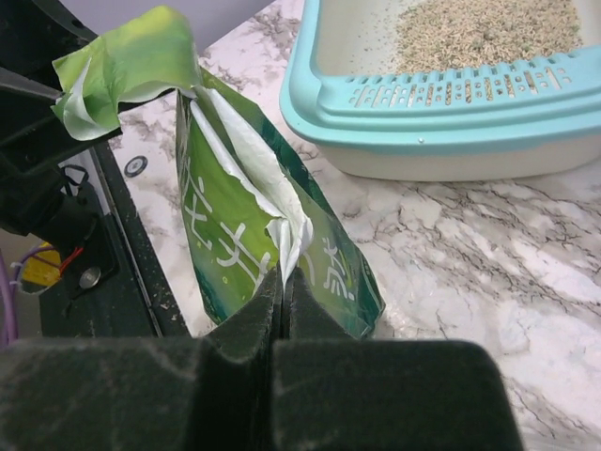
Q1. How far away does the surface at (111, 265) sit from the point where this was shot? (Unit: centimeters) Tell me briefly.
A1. The camera sees the surface at (111, 265) at a depth of 45.1 cm.

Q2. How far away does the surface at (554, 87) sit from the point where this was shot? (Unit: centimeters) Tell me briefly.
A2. The surface at (554, 87) is at a depth of 25.9 cm.

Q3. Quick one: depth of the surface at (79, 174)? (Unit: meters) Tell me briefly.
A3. The surface at (79, 174) appears at a camera distance of 0.578 m.

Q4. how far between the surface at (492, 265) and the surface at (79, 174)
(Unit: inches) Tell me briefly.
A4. The surface at (79, 174) lies at a distance from the surface at (492, 265) of about 23.3 in.

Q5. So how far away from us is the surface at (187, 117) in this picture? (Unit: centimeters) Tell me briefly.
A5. The surface at (187, 117) has a depth from the camera of 16.1 cm.

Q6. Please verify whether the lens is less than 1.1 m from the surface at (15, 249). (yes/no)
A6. yes

